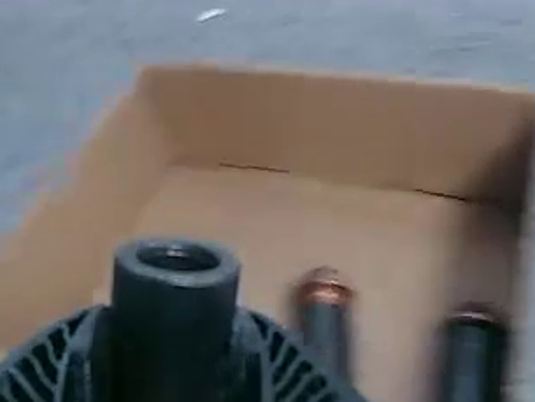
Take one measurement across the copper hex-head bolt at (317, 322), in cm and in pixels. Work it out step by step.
Physical size ≈ 1.7 cm
Edge pixels: (296, 322), (349, 324)
Size in pixels = sqrt((349 - 296)^2 + (324 - 322)^2) = 53 px
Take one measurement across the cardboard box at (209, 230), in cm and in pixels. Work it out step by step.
Physical size ≈ 16.8 cm
Edge pixels: (37, 203), (526, 282)
Size in pixels = sqrt((526 - 37)^2 + (282 - 203)^2) = 495 px
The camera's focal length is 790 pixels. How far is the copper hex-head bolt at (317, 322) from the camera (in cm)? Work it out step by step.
Depth = focal length * physical size / size in pixels = 790 * 1.7 / 53 = 25.3 cm
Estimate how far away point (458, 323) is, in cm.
24.0
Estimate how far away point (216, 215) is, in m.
0.320
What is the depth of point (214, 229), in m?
0.314
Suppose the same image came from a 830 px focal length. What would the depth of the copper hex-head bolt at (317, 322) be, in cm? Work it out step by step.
Depth = focal length * physical size / size in pixels = 830 * 1.7 / 53 = 26.6 cm
